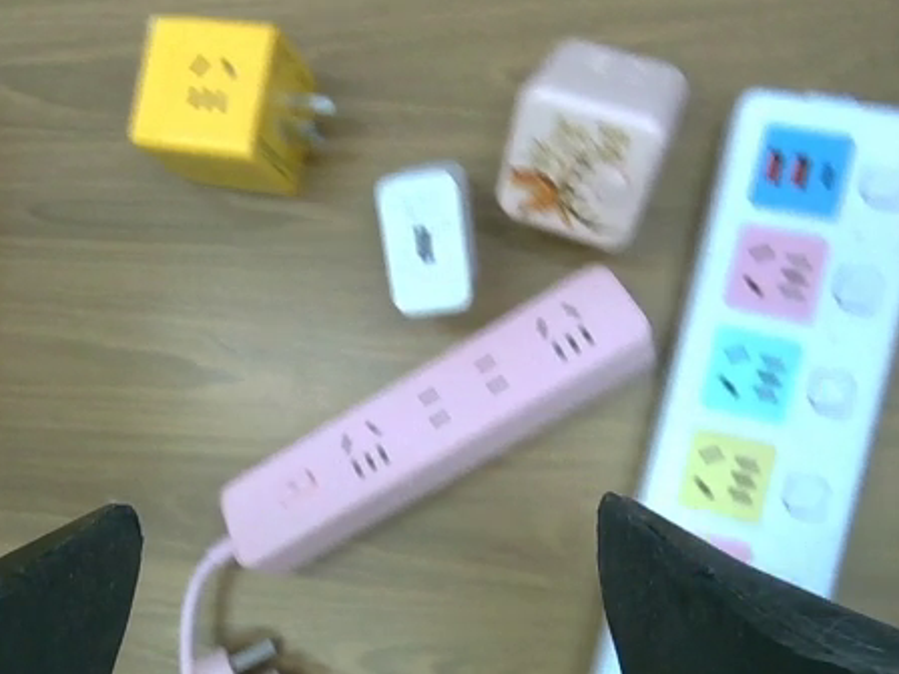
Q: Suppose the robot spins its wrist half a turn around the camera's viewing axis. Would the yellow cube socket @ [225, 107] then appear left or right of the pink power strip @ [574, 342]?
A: right
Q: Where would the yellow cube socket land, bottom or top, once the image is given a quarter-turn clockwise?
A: top
